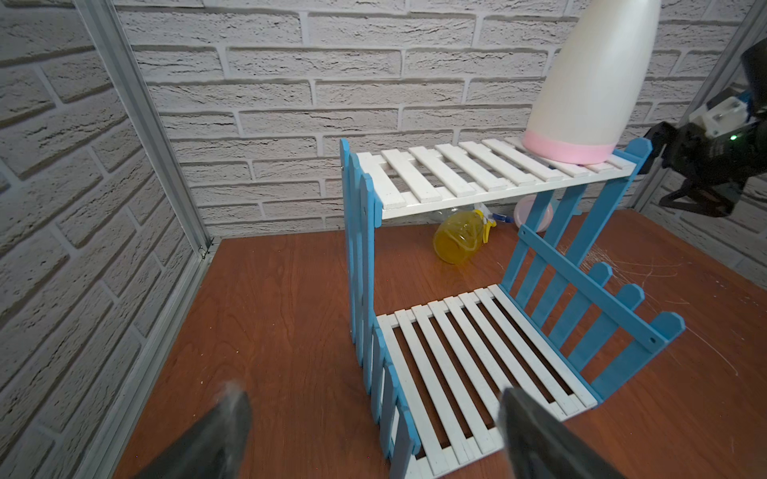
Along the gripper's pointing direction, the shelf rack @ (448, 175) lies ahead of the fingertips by 17.7cm.
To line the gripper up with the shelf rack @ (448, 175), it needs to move 6.3cm to the right.
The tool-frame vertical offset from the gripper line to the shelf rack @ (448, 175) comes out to 3.4cm up.
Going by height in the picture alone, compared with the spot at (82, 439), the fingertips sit higher.
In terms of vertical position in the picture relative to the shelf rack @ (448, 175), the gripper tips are further down.
